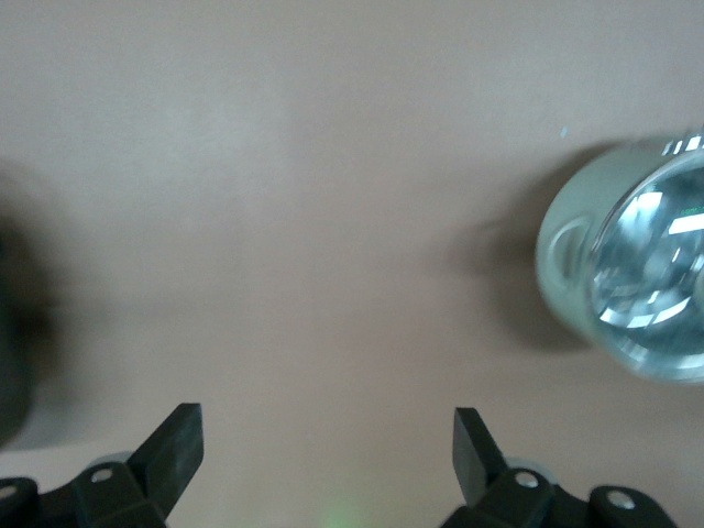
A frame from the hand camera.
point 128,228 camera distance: 53.9 cm.
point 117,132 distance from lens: 50.8 cm.
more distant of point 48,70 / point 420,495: Point 420,495.
